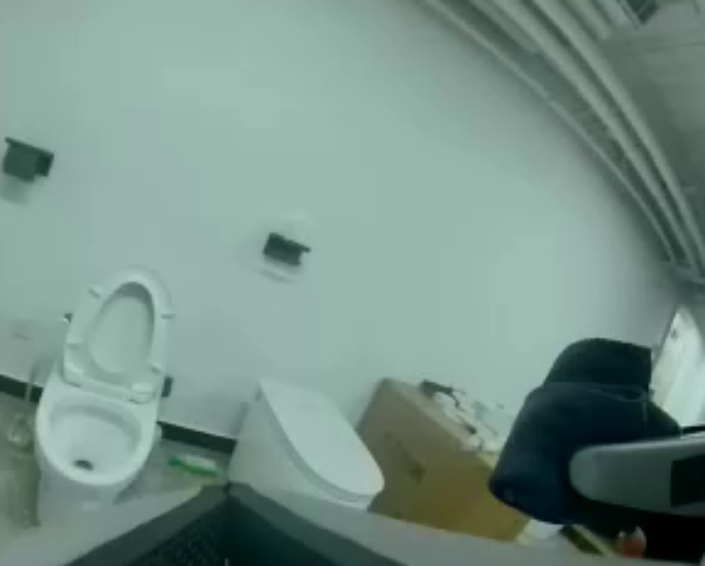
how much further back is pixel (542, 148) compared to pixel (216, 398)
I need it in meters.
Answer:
0.71 meters
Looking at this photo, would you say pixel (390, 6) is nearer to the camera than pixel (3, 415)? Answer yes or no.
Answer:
no
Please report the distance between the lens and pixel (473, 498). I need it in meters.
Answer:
1.36 meters
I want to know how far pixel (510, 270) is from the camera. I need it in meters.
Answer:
2.36 meters
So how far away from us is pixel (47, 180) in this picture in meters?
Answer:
1.10 meters
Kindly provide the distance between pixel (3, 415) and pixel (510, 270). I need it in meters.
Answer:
2.78 meters
